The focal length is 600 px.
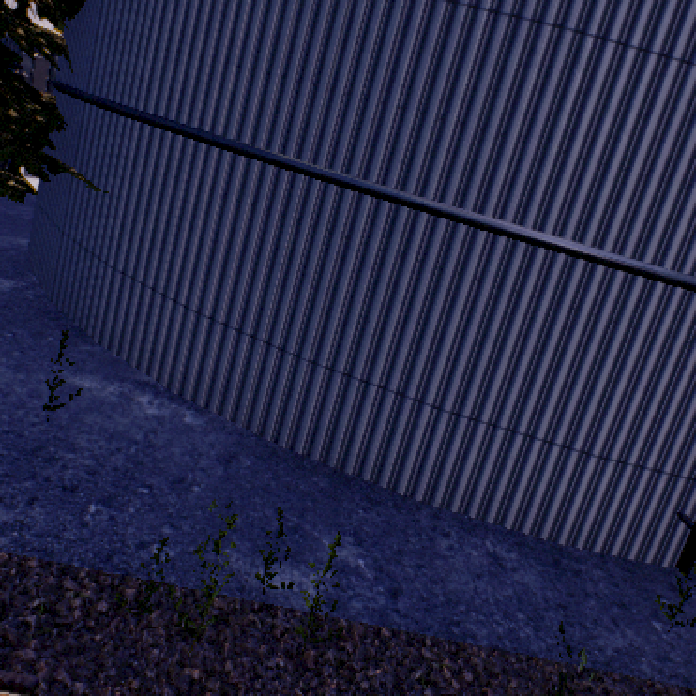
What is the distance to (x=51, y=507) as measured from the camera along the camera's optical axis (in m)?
4.75

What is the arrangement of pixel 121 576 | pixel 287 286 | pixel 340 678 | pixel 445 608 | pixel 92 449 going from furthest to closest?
pixel 287 286 → pixel 92 449 → pixel 445 608 → pixel 121 576 → pixel 340 678

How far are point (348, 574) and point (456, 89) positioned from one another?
413cm

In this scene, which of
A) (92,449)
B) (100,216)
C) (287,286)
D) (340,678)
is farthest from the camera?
(100,216)

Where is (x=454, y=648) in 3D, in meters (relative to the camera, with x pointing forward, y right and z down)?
(4.32, 0.75, 2.04)

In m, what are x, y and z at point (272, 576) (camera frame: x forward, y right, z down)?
(4.39, -0.50, 1.56)

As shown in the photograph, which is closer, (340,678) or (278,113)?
(340,678)

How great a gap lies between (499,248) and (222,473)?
3238 millimetres

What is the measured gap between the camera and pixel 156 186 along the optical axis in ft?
22.1

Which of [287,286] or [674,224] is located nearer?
[674,224]

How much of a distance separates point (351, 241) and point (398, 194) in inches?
25.3

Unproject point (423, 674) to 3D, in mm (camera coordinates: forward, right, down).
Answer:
(3983, 488, 2027)

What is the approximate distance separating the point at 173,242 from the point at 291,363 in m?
1.95

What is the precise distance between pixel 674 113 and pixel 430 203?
7.21ft

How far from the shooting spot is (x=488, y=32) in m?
4.86

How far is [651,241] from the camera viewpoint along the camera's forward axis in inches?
198

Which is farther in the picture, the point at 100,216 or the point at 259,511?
the point at 100,216

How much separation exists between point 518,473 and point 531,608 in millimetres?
1246

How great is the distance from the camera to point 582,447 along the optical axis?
223 inches

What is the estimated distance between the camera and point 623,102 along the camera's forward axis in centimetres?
476

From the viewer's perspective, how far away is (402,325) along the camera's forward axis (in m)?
5.71

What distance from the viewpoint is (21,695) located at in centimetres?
298

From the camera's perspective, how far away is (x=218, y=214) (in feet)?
20.6
